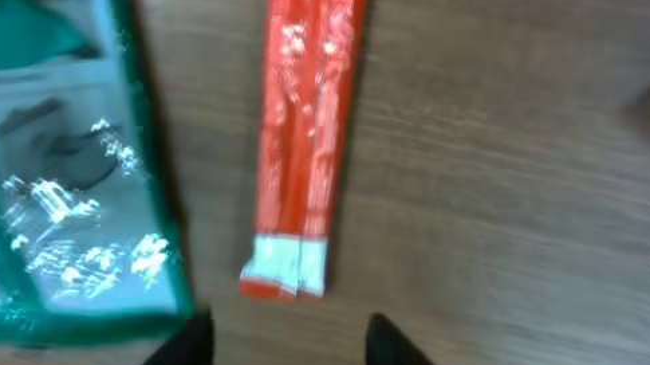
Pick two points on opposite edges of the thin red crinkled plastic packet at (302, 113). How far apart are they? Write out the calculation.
True span ≈ 2.7 cm
Opposite edges: (264, 107), (346, 120)
Span in the image = √((346 − 264)² + (120 − 107)²) = 83 px
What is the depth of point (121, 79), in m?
0.150
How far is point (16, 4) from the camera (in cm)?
14.3
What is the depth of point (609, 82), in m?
0.131
